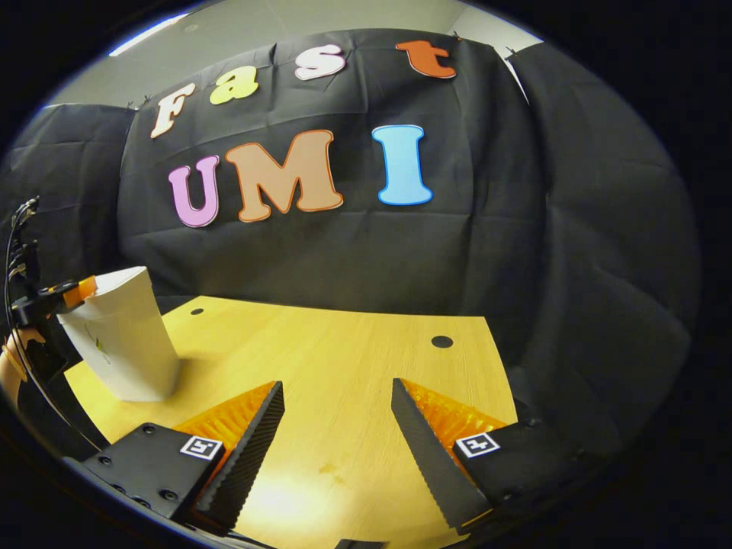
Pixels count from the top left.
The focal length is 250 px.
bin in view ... yes
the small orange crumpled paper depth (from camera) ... not found
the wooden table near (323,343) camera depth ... 60.1 cm
